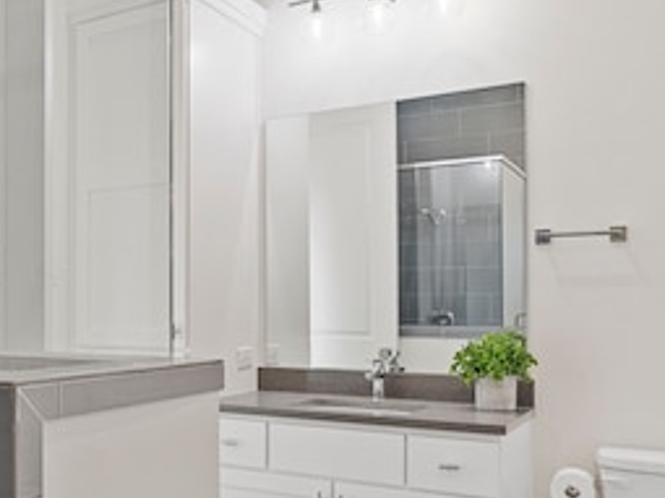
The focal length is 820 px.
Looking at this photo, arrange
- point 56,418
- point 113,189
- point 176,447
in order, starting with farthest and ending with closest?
point 113,189, point 176,447, point 56,418

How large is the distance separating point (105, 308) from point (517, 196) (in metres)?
1.82

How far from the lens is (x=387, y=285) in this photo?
332 cm

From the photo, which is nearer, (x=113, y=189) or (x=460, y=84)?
(x=113, y=189)

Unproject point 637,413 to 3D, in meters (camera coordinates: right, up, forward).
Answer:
(0.95, -0.55, 2.95)

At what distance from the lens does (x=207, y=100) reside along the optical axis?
323cm

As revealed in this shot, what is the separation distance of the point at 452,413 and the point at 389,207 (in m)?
0.86

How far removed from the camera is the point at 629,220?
3.03m

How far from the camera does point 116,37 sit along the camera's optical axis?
1.90 m

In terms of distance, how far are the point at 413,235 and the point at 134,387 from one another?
79.0 inches

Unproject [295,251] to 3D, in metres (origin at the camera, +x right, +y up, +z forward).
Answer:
(-0.17, -0.02, 3.49)

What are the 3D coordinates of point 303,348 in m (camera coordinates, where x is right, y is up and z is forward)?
(-0.13, -0.41, 3.44)

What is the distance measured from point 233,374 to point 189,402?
1768 millimetres

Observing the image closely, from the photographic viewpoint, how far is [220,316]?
3.28 m

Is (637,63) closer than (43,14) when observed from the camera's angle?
No

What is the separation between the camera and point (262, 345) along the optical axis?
3519mm

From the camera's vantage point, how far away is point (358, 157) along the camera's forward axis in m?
3.41

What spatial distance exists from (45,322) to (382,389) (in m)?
1.82

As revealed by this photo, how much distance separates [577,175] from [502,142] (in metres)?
0.28

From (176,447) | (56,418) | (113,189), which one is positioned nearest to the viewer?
(56,418)

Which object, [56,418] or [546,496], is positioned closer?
[56,418]

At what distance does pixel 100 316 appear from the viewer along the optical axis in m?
1.75

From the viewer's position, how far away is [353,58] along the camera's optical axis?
346cm
